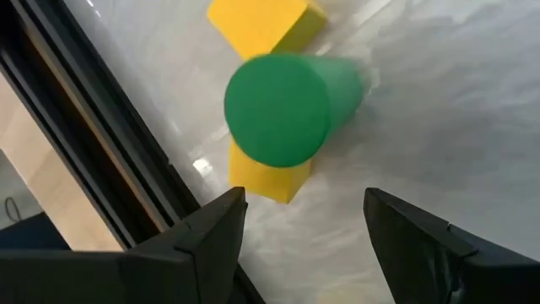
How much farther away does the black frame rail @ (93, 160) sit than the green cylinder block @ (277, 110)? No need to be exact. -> 12 cm
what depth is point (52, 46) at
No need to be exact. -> 17 cm
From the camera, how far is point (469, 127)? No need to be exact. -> 10 cm
